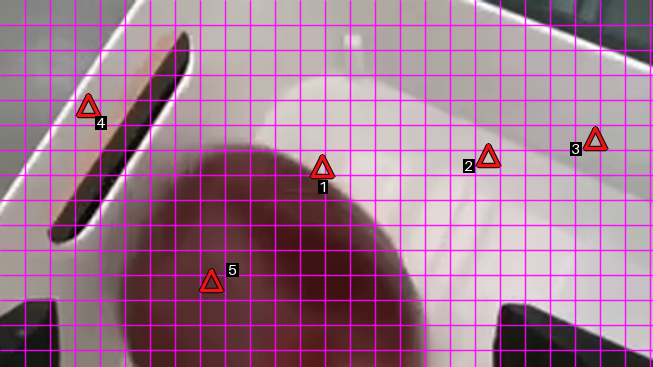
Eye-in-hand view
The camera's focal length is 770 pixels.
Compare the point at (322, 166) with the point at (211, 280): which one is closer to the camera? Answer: point at (211, 280)
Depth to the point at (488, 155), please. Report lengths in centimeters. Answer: 22.5
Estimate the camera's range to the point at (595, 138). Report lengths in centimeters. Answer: 20.3
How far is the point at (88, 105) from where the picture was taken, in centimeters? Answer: 16.2
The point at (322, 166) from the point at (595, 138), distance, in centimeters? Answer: 7.2
